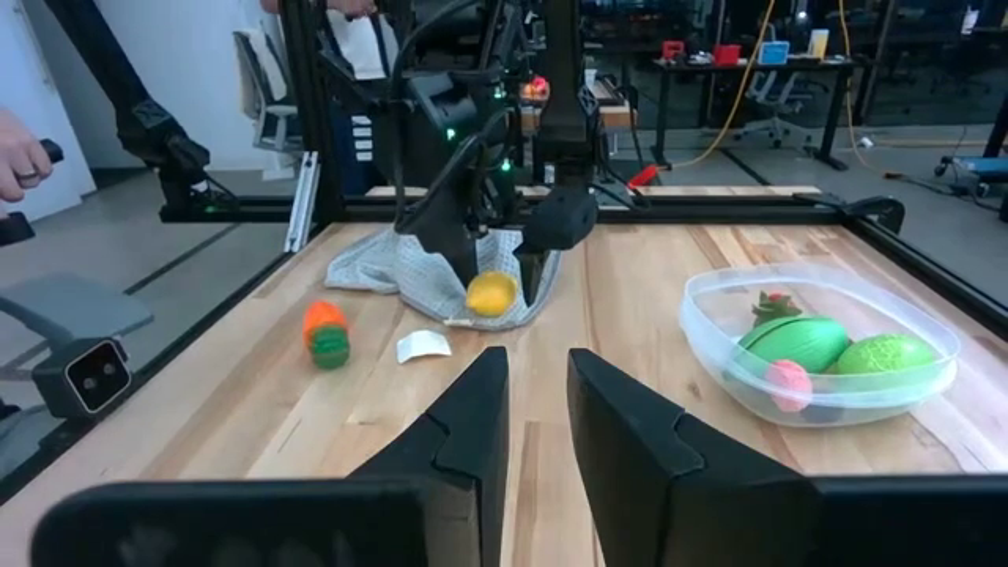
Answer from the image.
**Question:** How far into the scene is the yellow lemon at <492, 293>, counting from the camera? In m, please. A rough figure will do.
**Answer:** From where the picture was taken, the yellow lemon at <492, 293> is about 0.49 m away.

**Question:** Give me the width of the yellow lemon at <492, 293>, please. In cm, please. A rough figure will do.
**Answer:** The physical width of the yellow lemon at <492, 293> comes out to 5 cm.

